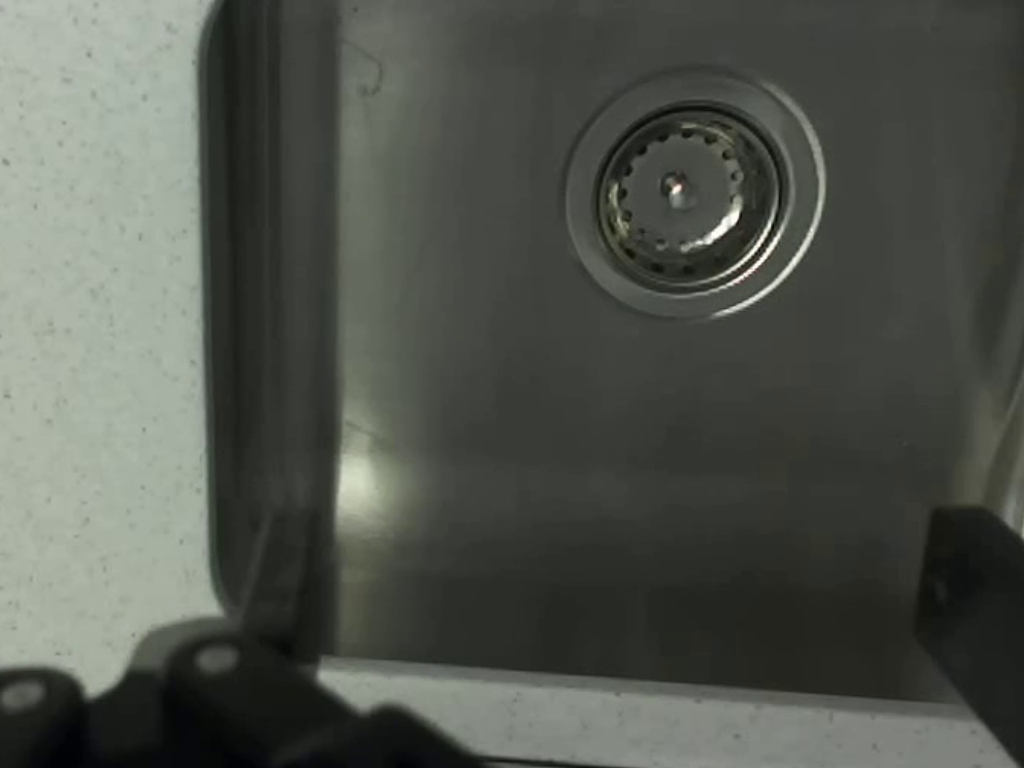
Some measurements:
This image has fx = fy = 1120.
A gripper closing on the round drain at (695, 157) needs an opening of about 11.7 centimetres.
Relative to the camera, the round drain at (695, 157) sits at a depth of 52.1 centimetres.
